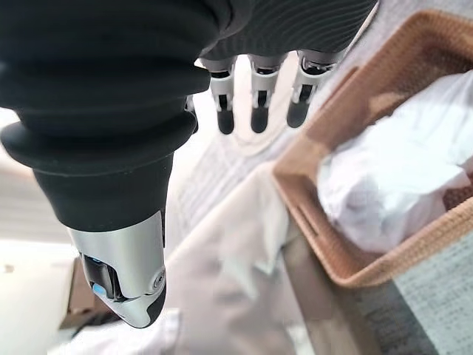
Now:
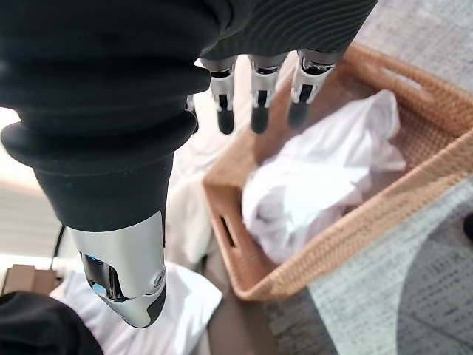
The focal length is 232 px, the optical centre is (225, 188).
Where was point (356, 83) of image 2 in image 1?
[443, 56]
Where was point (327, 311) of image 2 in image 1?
[414, 298]
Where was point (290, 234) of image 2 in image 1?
[383, 221]
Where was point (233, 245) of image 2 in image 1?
[316, 234]
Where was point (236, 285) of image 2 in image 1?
[332, 273]
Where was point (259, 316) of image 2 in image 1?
[350, 303]
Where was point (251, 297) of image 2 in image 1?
[352, 284]
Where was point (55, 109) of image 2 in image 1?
on the gripper
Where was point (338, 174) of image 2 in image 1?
[440, 155]
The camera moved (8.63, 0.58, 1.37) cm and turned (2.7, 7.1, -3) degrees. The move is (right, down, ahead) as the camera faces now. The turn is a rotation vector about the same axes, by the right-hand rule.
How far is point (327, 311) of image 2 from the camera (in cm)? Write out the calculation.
In image 1: (414, 298)
Lens distortion: small
Corrected for the turn = (414, 298) rotated by (-2.7, -7.1, 3) degrees = (368, 310)
Shift in x = 368 − 327 = 41 px
Pixels from centre = 368 − 225 = 143 px
Depth = (focal length × move right − pixels from centre × move ahead) ÷ shift = (232 × 8.63 − 143 × 1.37) ÷ 41 = (2002.16 − 195.91) ÷ 41 = 1806.25 ÷ 41 = 44.1 cm
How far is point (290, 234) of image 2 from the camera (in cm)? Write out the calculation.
In image 1: (383, 221)
Lens distortion: small
Corrected for the turn = (383, 221) rotated by (-2.7, -7.1, 3) degrees = (343, 237)
Shift in x = 343 − 290 = 53 px
Pixels from centre = 343 − 225 = 118 px
Depth = (focal length × move right − pixels from centre × move ahead) ÷ shift = (232 × 8.63 − 118 × 1.37) ÷ 53 = (2002.16 − 161.66) ÷ 53 = 1840.5 ÷ 53 = 34.7 cm
